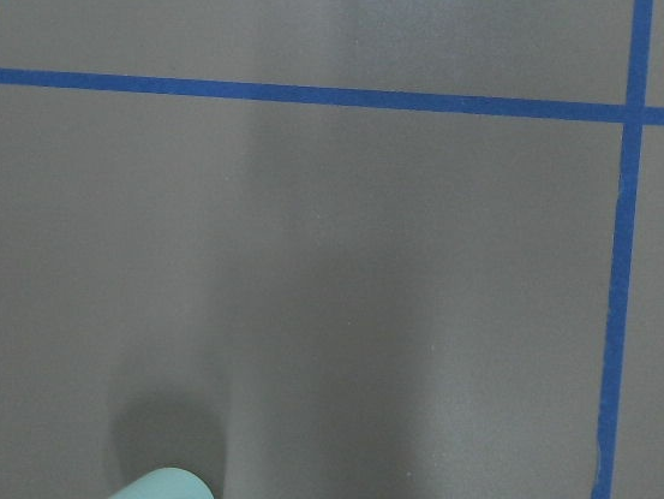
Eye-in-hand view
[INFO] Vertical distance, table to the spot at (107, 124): 0.0 centimetres
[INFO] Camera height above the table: 32.5 centimetres
